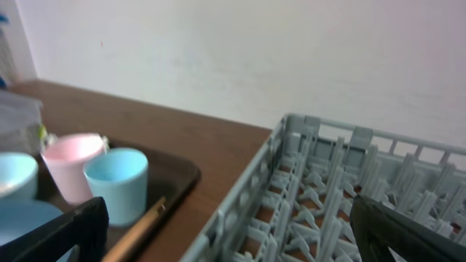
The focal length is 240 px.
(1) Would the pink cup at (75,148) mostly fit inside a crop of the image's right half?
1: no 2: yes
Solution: 1
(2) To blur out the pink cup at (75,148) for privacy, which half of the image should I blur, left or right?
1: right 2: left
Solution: 2
